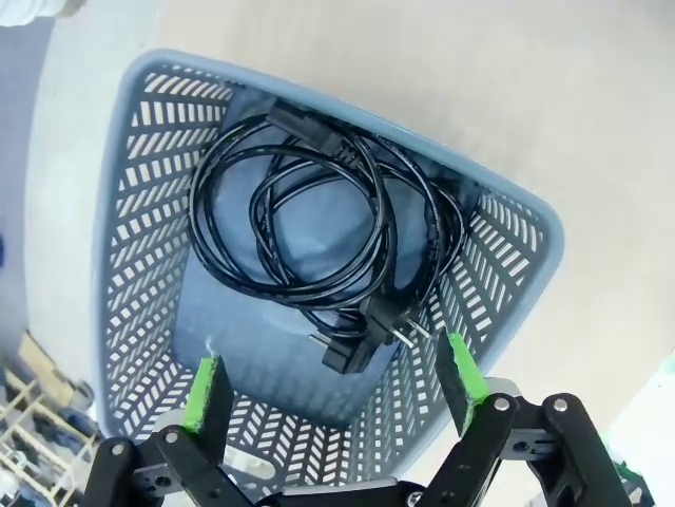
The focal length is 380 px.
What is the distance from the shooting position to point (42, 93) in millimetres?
1085

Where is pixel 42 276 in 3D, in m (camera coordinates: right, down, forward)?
(-1.473, 0.084, 1.502)

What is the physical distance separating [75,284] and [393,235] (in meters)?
1.77

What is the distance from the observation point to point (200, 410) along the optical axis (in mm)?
106

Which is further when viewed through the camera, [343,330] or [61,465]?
[61,465]

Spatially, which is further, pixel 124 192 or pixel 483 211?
pixel 483 211

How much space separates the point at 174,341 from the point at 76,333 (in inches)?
68.19

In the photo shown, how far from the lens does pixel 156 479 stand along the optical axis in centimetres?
8.7

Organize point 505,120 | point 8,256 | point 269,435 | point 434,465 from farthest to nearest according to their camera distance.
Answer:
point 8,256 > point 434,465 > point 269,435 > point 505,120

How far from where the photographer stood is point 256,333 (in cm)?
34.2

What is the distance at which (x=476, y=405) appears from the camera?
98 mm

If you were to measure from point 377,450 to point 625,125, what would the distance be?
12.92 inches

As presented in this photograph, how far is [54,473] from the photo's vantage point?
1648 millimetres

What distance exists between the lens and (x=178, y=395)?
33.4 centimetres

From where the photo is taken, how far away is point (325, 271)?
1.012 feet

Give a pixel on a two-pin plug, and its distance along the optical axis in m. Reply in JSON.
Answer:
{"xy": [399, 331], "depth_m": 0.265}

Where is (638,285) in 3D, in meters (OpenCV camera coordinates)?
(0.279, 0.025, 0.278)

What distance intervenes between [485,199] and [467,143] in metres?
0.04
